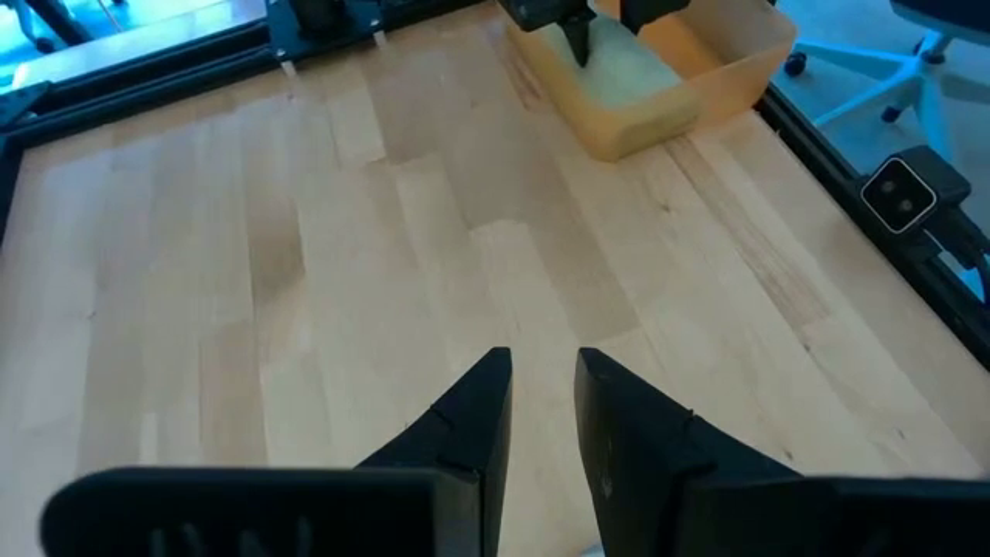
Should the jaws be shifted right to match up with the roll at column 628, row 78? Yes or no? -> Yes.
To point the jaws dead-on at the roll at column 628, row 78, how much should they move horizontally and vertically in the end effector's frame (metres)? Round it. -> It's 0.09m right and 0.07m up.
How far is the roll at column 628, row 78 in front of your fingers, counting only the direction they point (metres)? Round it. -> Still 0.35m.
